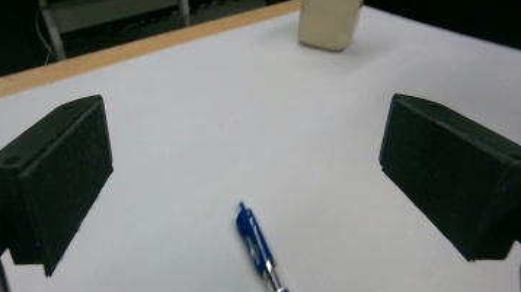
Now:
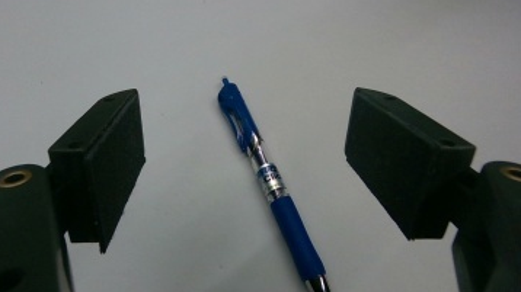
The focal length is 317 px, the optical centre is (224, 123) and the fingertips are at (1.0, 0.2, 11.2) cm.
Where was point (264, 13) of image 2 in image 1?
[272, 132]
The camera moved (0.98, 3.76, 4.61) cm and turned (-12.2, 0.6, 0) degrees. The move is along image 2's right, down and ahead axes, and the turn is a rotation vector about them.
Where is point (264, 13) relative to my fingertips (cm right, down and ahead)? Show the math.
Same point in image 1: (272, 132)
Lens distortion: small
Corrected for the turn = (272, 132) rotated by (12.2, -0.6, 0) degrees = (269, 64)
Disparity in y = 64 - 13 = 51 px
Pixels from centre = 64 - 123 = -59 px
Depth = (focal length * move down - pixels from centre * move ahead) / disparity = (317 * 3.76 - (-59) * 4.61) / 51 = (1191.92 - (-271.99)) / 51 = 1463.91 / 51 = 28.7 cm
Right of the camera = (x - centre x) * depth / focal length = (264 - 224) * 28.7 / 317 = 3.6 cm
Down from the camera = (y - centre y) * depth / focal length = (13 - 123) * 28.7 / 317 = -10.0 cm
Offset = (right, down, depth) - fingertips = (3.6, -10.0, 28.7) - (1.0, 0.2, 11.2) = (2.6, -10.2, 17.5) cm
If I closed now, would that point be between the fingertips? no
